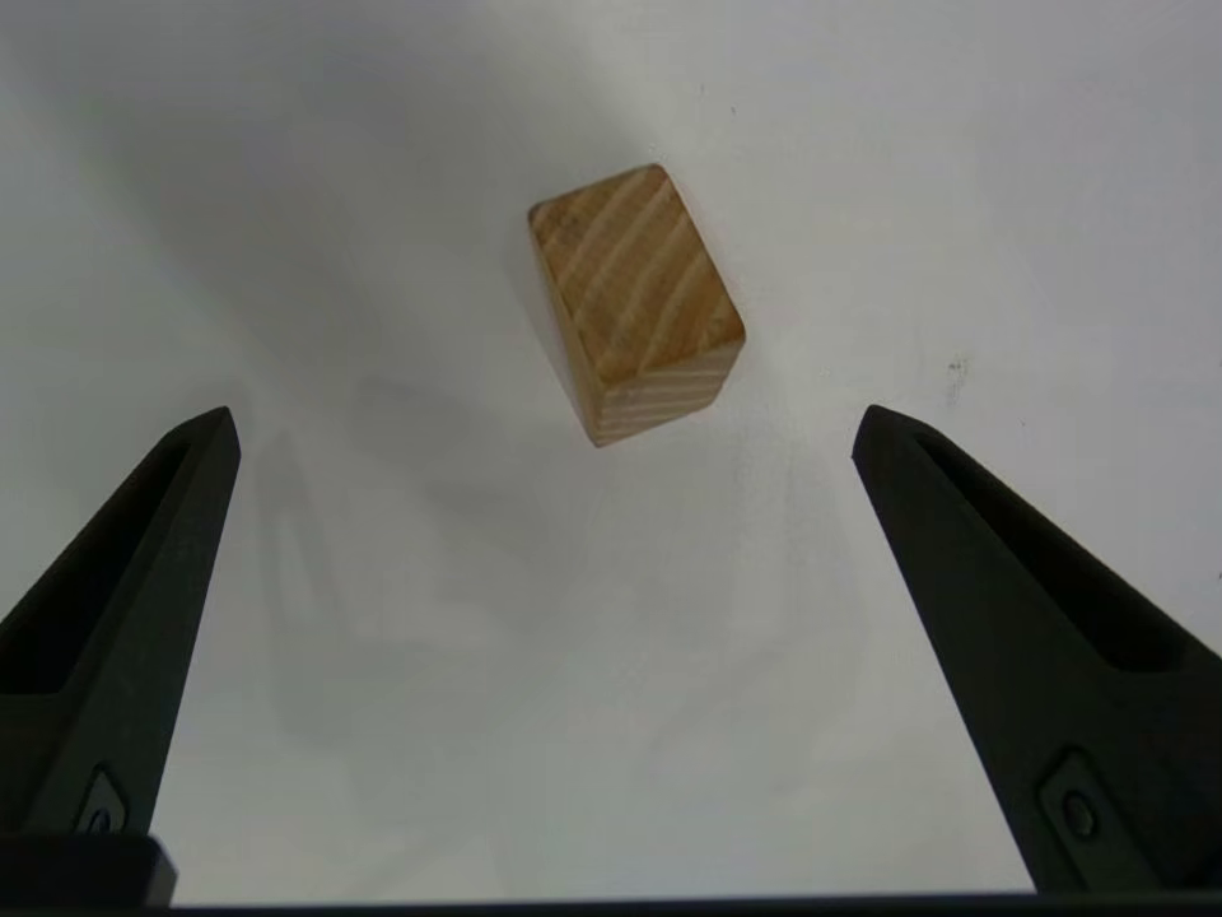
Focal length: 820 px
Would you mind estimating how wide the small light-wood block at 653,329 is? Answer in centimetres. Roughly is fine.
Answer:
3
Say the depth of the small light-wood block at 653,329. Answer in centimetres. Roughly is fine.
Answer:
13
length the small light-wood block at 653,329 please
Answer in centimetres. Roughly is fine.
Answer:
5
